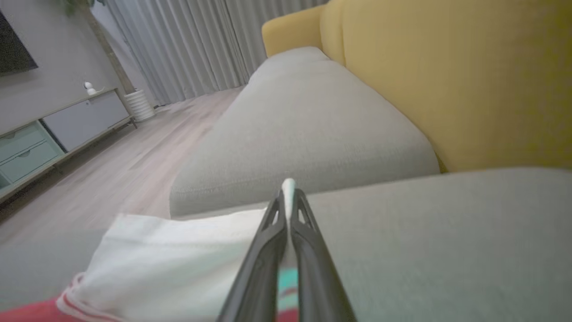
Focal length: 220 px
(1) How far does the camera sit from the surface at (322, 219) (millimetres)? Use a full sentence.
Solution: Along the camera's viewing axis, the surface at (322, 219) is 237 millimetres out.
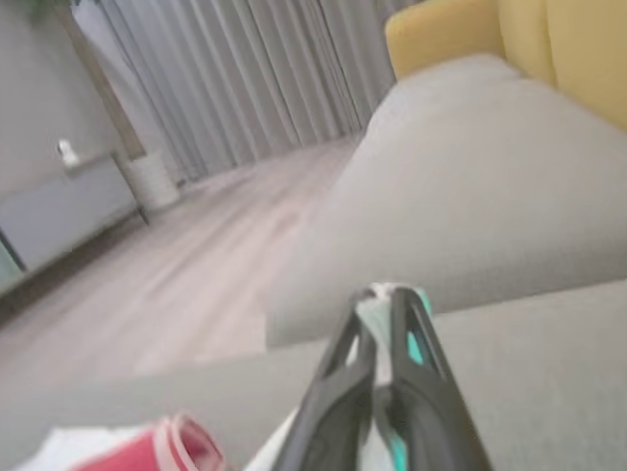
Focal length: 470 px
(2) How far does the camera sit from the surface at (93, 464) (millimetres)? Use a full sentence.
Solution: Along the camera's viewing axis, the surface at (93, 464) is 286 millimetres out.
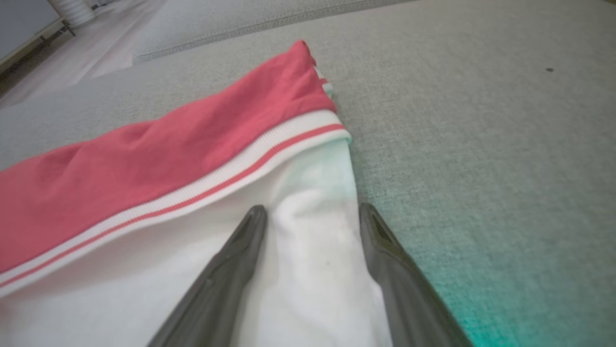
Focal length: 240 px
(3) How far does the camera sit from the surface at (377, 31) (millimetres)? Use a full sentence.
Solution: Along the camera's viewing axis, the surface at (377, 31) is 188 millimetres out.
